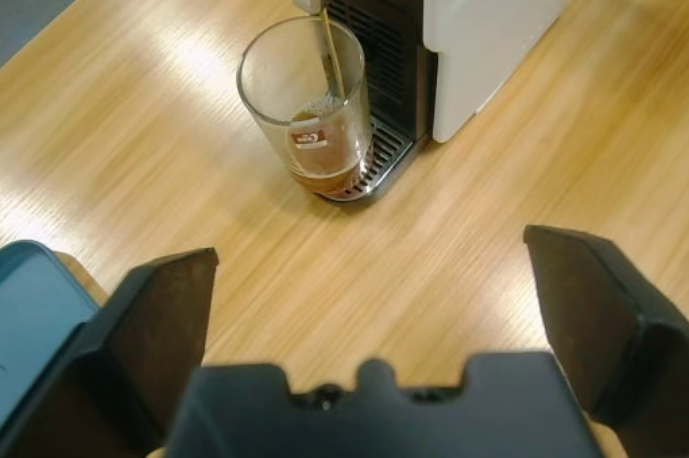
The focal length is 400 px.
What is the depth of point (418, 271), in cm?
29.2
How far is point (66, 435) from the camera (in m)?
0.07
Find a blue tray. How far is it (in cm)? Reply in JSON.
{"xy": [3, 323], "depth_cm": 31.0}
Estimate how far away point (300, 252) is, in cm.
30.6
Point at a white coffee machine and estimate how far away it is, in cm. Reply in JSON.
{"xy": [446, 7], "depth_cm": 19.3}
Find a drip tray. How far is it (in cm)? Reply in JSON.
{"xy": [393, 148], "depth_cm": 29.4}
